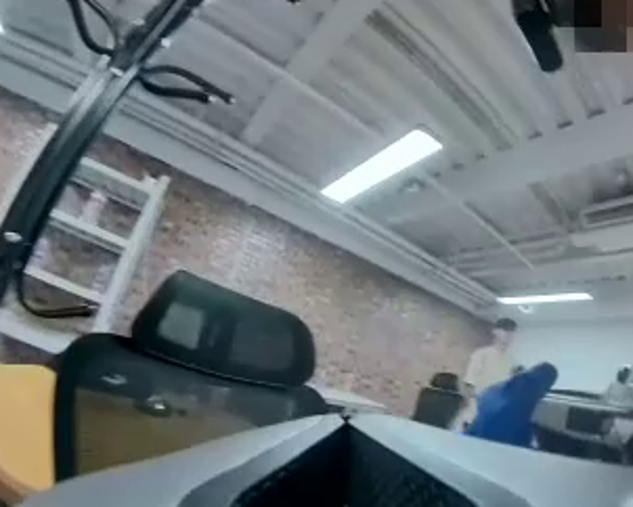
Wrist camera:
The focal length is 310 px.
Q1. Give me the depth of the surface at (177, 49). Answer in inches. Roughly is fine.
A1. approximately 97 in

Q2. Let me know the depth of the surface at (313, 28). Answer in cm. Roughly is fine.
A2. approximately 215 cm

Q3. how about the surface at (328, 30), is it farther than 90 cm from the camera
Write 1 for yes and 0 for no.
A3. 1

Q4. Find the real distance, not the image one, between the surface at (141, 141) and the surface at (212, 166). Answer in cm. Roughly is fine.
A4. approximately 73 cm

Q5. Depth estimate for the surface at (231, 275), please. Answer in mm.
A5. approximately 2984 mm

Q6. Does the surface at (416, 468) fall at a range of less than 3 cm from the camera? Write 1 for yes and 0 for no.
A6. 0

